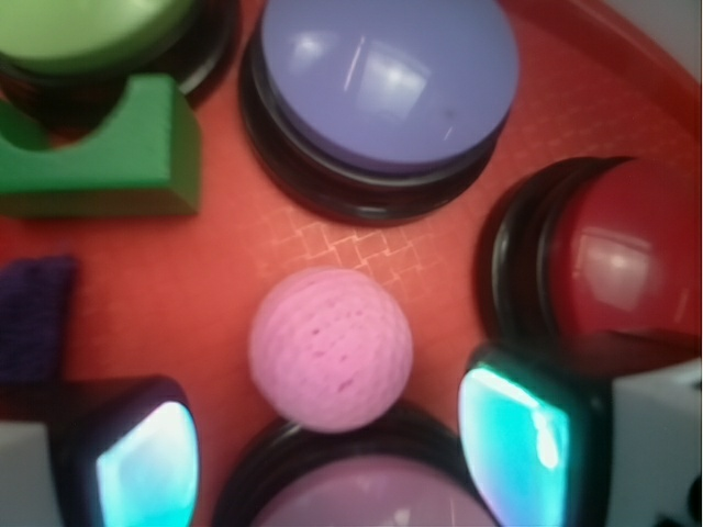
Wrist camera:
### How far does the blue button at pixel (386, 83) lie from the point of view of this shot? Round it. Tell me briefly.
9 centimeters, roughly.

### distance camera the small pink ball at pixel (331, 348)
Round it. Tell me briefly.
8 centimeters from the camera.

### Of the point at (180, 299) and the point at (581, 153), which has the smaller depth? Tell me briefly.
The point at (180, 299) is in front.

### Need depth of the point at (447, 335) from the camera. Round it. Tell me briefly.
Around 12 centimeters.

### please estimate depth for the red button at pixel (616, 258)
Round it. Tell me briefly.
10 centimeters.

